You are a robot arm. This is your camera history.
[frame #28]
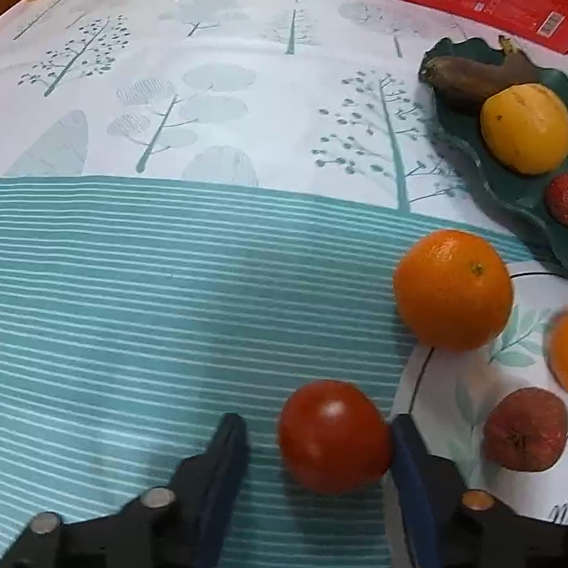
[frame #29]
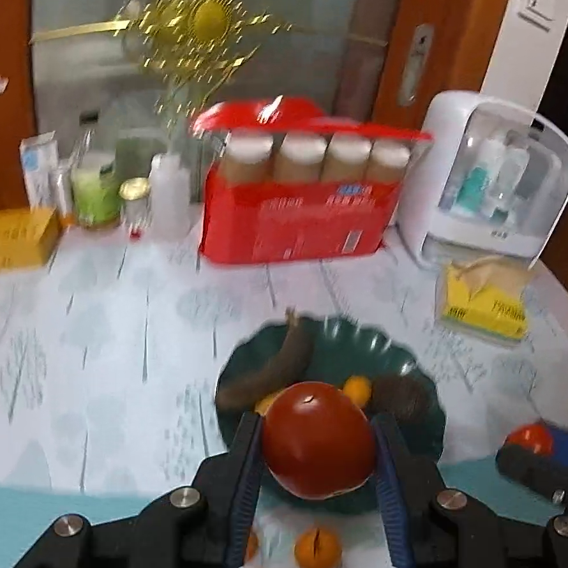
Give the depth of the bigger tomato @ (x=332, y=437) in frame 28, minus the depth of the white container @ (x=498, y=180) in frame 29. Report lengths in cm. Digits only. -47
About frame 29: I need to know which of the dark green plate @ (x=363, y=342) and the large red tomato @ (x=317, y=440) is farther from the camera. dark green plate
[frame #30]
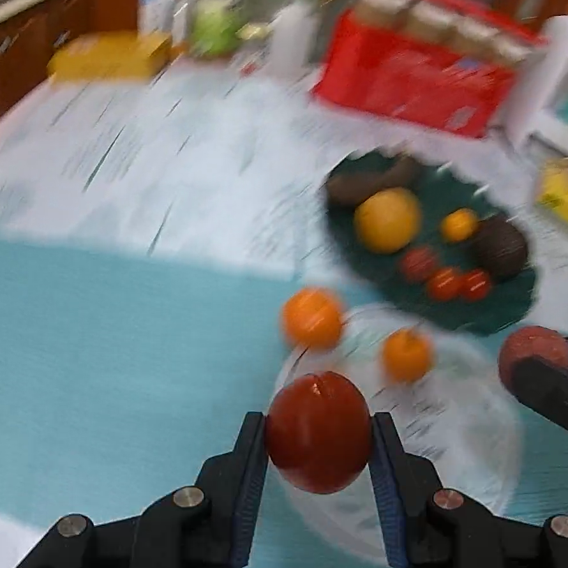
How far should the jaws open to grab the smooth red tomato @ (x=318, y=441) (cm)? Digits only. 3
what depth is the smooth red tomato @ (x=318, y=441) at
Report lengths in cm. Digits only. 10
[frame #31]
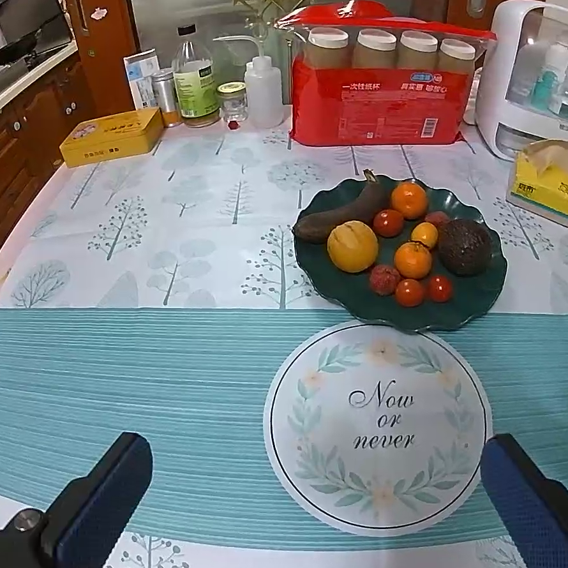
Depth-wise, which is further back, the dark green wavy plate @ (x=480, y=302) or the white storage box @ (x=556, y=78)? white storage box
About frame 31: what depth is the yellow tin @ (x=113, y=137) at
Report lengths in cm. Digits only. 55
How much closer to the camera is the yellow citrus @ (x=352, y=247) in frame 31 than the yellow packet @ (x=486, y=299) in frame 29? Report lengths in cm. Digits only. 13
